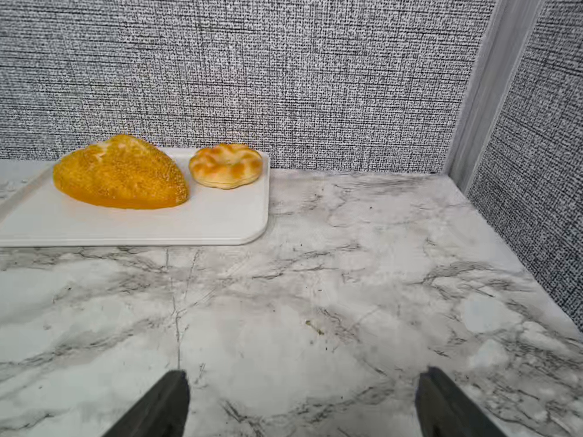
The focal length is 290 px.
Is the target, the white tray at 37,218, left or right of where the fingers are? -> It's left for the white tray at 37,218.
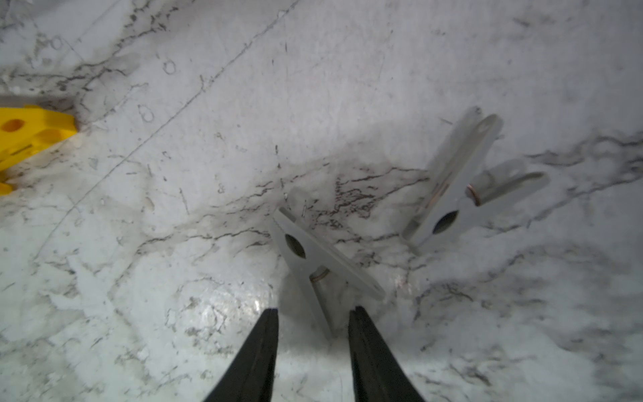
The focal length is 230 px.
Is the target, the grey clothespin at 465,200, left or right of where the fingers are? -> It's right for the grey clothespin at 465,200.
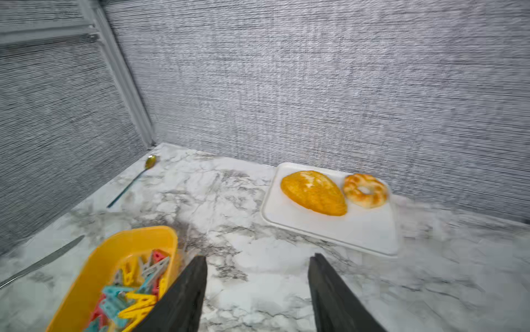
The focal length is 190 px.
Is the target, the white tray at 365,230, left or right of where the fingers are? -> It's right for the white tray at 365,230.
